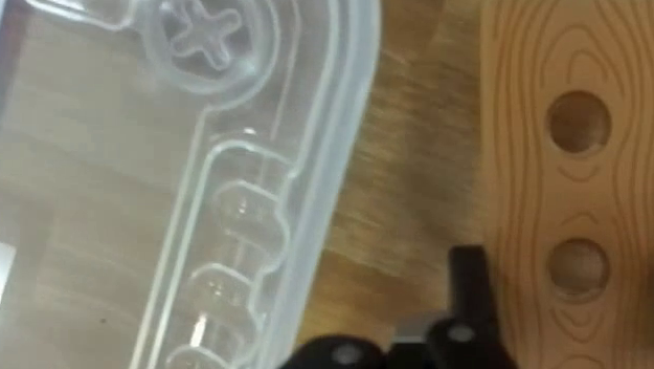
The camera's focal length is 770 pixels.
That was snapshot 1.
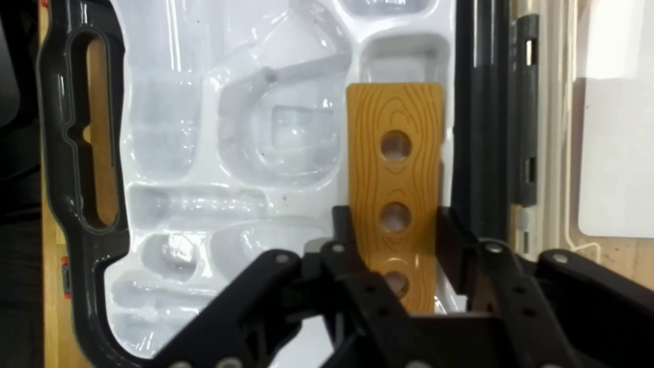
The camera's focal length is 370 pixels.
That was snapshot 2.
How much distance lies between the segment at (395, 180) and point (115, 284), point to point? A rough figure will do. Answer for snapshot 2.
around 0.15 m
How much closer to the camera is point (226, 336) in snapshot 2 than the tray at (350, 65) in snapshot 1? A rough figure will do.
0.09 m
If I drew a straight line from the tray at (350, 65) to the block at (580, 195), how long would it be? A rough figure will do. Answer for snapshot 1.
around 0.06 m
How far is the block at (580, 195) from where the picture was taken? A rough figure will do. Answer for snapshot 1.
around 0.15 m
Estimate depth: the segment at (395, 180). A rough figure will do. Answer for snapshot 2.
around 0.16 m
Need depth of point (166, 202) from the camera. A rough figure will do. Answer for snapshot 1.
around 0.19 m
